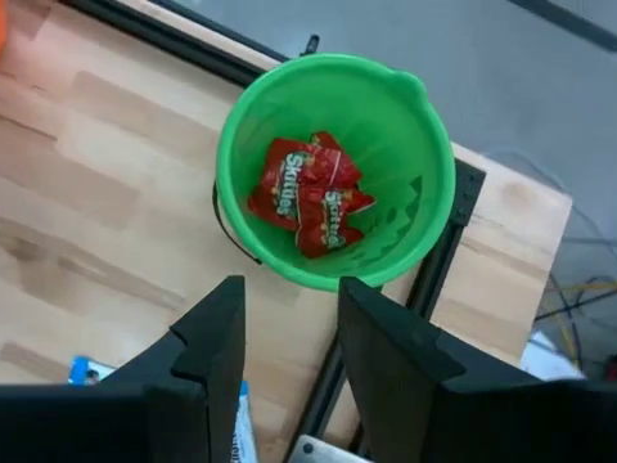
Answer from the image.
Check whether the green basket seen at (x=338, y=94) lies right of the TCP.
yes
how far is the red candy wrapper seen at (x=324, y=236) off the gripper centerline, left or right? Say it as you would aloud.
right: four centimetres
gripper pushed 57 centimetres where it points... still short of the green basket?
no
In the gripper's own coordinates, how far up or down is the green basket from its approach axis? Say it as you would aloud.
up: four centimetres
